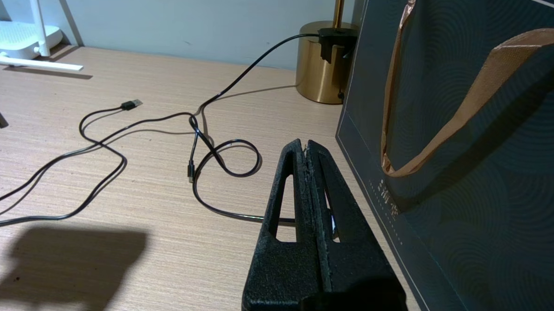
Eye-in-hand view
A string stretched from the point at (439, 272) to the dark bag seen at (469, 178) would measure 3.6 inches.
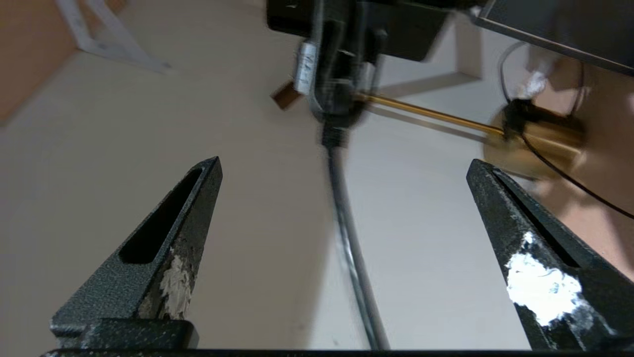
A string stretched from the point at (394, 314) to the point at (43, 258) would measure 17.5 inches.
